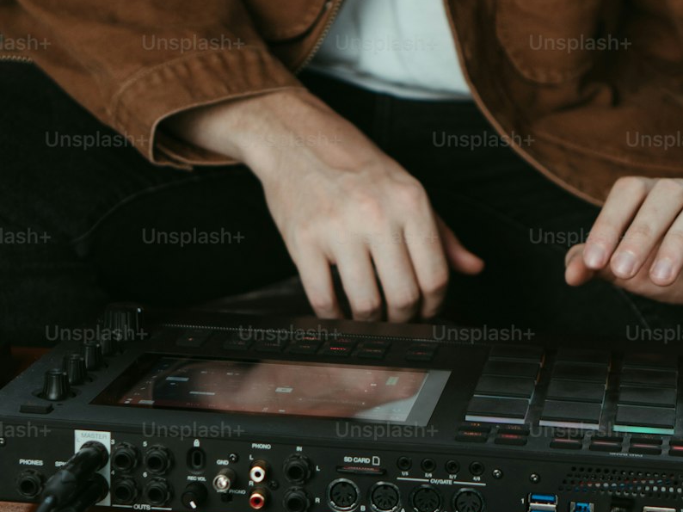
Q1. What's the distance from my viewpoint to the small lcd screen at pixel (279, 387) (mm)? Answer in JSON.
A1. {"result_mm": 972}

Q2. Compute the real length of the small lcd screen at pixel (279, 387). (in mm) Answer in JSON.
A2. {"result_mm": 177}

